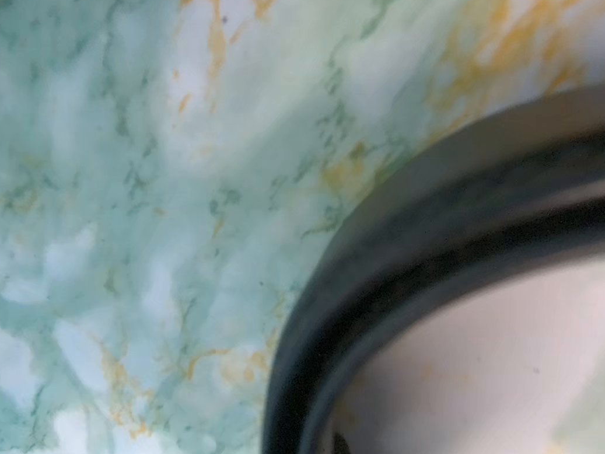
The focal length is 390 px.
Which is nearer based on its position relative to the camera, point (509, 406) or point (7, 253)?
point (509, 406)

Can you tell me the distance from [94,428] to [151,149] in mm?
90

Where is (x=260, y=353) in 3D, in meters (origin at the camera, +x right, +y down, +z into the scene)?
(-0.009, 0.027, 0.088)

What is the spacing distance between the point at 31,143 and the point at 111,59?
2.9 centimetres

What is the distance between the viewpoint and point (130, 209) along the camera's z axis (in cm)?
8.3

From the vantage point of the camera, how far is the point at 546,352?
0.233ft

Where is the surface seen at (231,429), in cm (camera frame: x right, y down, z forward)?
(-1.8, 4.9, 10.0)

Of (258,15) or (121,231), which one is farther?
(121,231)

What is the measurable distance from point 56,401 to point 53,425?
0.012 metres

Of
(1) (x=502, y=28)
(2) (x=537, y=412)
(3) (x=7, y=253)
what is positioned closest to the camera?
(1) (x=502, y=28)

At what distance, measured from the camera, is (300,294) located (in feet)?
0.248

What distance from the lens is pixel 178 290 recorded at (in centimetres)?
8.8

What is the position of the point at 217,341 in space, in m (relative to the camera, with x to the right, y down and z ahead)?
(-0.019, 0.025, 0.090)

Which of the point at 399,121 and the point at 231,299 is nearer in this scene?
the point at 399,121

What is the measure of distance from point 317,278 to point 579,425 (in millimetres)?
57

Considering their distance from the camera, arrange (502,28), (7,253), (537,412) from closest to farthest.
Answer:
(502,28)
(537,412)
(7,253)

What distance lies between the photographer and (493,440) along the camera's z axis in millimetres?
81

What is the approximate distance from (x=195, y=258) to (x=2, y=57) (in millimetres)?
53

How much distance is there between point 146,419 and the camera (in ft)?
0.358

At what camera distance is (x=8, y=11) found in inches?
2.88

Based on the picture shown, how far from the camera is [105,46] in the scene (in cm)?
7.1

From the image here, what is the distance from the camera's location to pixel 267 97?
0.218 feet
